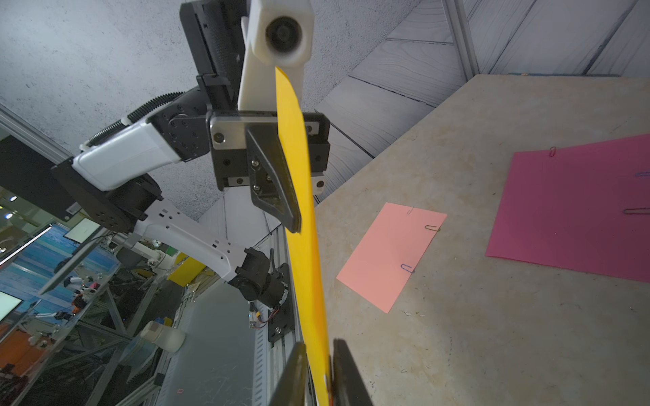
Give me the direct distance from the magenta document at pixel (577, 211) to the spot at pixel (530, 130). A rough figure will do. -> 189 mm
Tell me how far it is between the spot at pixel (406, 316) and the spot at pixel (73, 108). A rough figure will do. -> 823 mm
between the spot at pixel (58, 210) and the magenta document at pixel (577, 211) which is further from camera -> The spot at pixel (58, 210)
Find the depth of the spot at pixel (73, 108). A rough figure will do. -> 530 mm
distance from camera to the spot at pixel (409, 354)? A rough figure will do. -> 322 mm
Camera-to-spot at pixel (406, 316) range? A rough figure will do. -> 356 mm
